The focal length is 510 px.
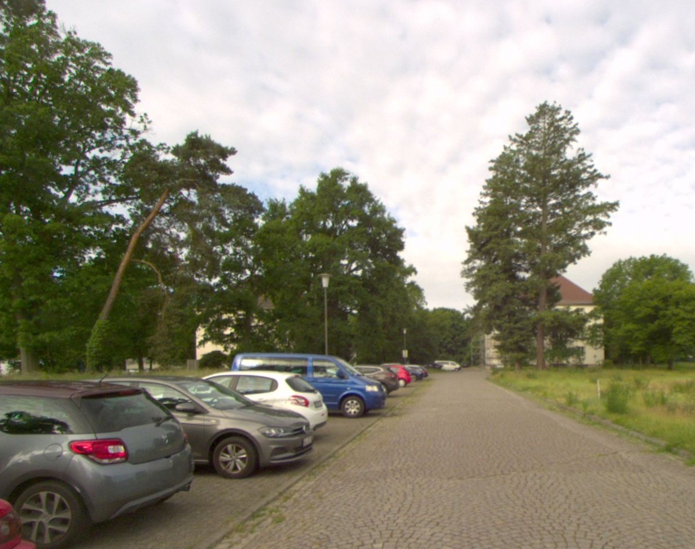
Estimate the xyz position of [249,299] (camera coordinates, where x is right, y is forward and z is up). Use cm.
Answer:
(-851, 5029, -251)

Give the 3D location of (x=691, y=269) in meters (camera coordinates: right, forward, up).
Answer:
(49.95, 66.88, 1.49)

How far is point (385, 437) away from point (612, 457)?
5.53 m

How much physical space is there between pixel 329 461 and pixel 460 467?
2676mm

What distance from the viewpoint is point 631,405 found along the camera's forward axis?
12.6 m

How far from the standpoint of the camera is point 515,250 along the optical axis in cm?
5244

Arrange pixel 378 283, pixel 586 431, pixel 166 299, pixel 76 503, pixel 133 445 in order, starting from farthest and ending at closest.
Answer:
pixel 378 283 > pixel 166 299 > pixel 586 431 > pixel 133 445 > pixel 76 503

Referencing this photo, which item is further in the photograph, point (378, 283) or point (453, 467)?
point (378, 283)

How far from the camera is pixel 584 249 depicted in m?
48.6

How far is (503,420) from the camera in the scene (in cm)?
1263

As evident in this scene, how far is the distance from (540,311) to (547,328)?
3043 mm

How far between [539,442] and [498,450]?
1.38m

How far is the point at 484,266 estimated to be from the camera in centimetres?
5732

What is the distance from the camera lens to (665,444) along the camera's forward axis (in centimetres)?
786

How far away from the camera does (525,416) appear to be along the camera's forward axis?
13.5 metres

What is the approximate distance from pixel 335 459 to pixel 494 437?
132 inches

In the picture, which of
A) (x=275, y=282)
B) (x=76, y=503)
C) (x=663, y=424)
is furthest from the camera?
(x=275, y=282)

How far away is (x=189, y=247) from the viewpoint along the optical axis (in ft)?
138

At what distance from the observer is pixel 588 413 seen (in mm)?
13154

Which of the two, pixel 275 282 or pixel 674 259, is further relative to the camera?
pixel 674 259

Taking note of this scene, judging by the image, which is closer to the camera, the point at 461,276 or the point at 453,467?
the point at 453,467

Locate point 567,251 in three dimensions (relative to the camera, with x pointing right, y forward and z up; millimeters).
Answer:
(22679, 49937, 2687)

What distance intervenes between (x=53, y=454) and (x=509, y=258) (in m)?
53.0
